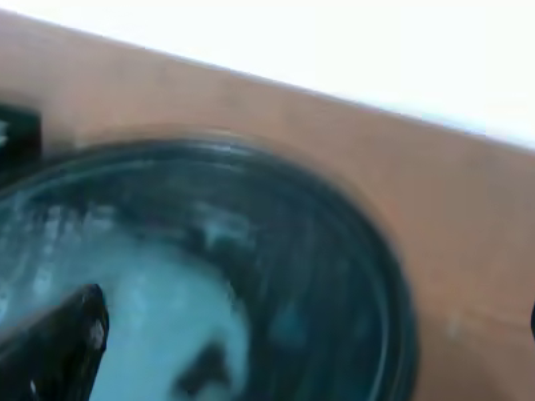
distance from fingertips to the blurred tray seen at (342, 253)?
24.5 centimetres

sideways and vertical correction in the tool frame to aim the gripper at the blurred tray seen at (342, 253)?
2.3 centimetres to the right and 13.4 centimetres down

